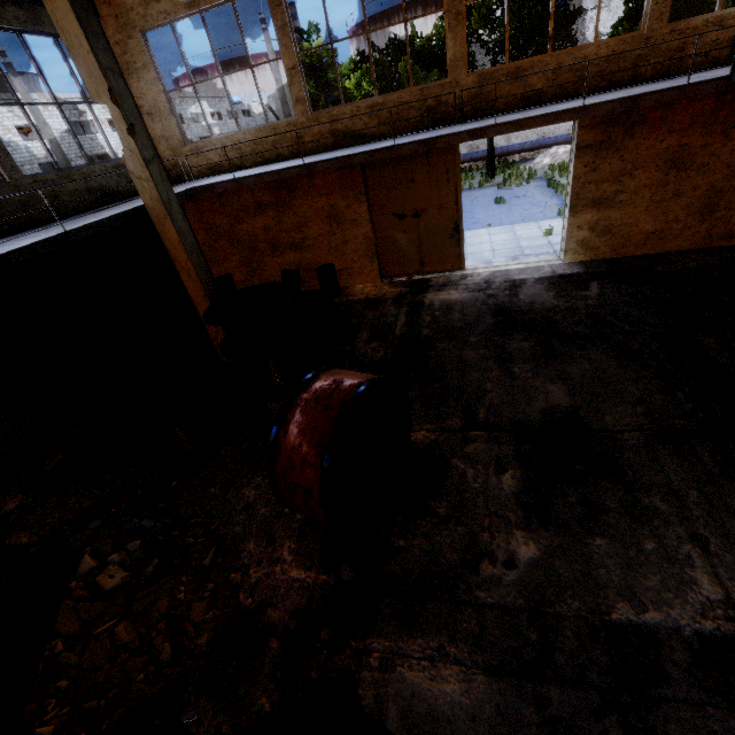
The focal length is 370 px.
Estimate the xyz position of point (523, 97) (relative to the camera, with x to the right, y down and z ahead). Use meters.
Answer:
(3.77, -6.56, 8.91)

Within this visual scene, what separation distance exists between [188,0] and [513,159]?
26.3m

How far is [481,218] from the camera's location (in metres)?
17.7

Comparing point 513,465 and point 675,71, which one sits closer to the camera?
point 513,465

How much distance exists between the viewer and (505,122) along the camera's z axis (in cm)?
727

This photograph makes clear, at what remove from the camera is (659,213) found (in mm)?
9758

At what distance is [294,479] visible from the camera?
4242 millimetres

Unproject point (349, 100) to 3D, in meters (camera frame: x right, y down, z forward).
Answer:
(-1.04, -15.60, 21.47)

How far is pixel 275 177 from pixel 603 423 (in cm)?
863

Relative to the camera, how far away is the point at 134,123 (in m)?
6.98

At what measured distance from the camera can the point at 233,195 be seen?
11.7m

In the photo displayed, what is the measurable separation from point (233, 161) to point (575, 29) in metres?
27.0

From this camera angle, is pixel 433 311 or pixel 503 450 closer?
pixel 503 450

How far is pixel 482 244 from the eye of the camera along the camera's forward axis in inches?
583

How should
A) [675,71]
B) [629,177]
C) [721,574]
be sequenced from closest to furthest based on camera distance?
1. [721,574]
2. [675,71]
3. [629,177]

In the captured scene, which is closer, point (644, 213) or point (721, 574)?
point (721, 574)

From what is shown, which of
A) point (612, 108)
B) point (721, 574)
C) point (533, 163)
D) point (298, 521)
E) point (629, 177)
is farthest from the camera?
point (533, 163)

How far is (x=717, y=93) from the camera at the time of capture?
8227mm

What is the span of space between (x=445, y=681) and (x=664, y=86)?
32.9ft

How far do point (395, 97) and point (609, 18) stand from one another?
2540 centimetres

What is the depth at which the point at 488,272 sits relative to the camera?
449 inches

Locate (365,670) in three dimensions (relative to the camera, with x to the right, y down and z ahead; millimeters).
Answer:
(-18, 3149, 3824)

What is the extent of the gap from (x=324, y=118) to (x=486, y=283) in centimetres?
639
